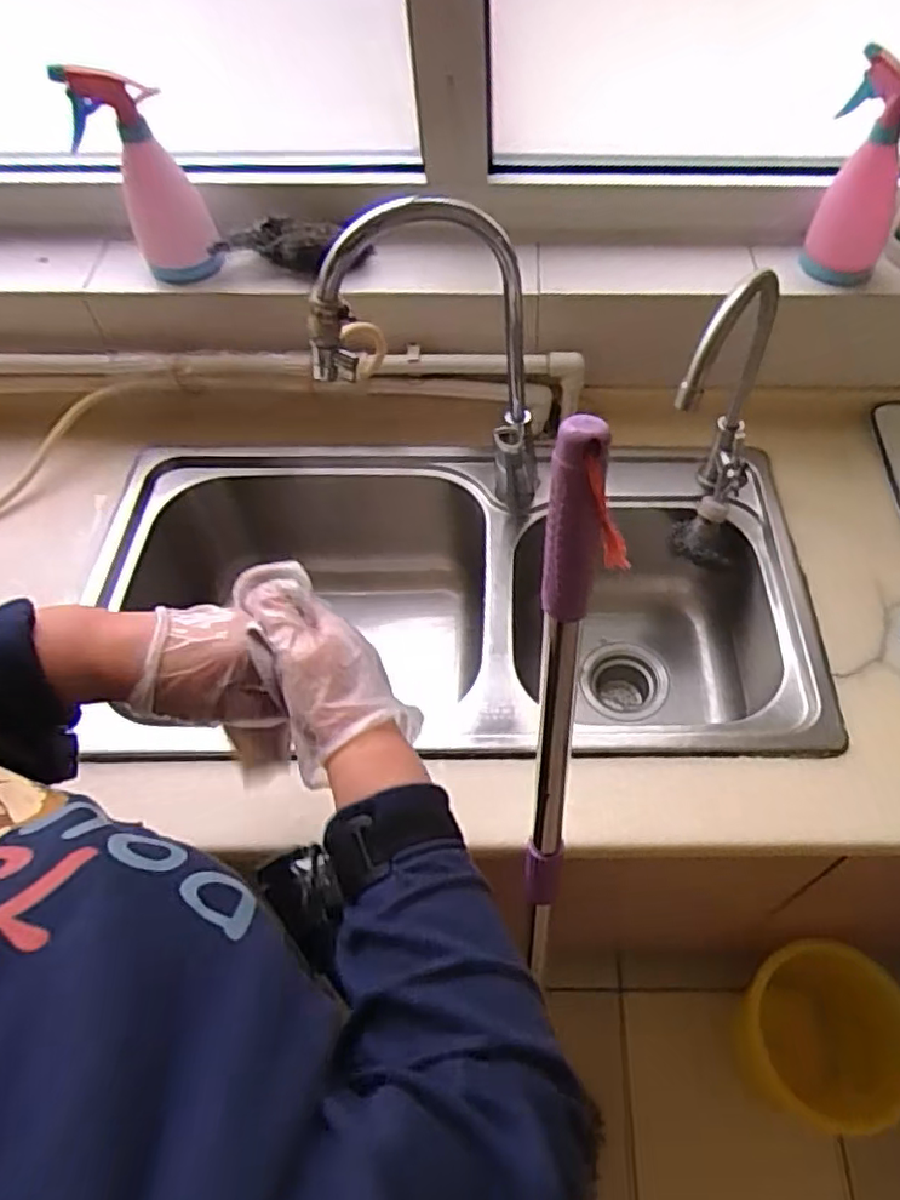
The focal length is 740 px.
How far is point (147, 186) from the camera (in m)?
0.71
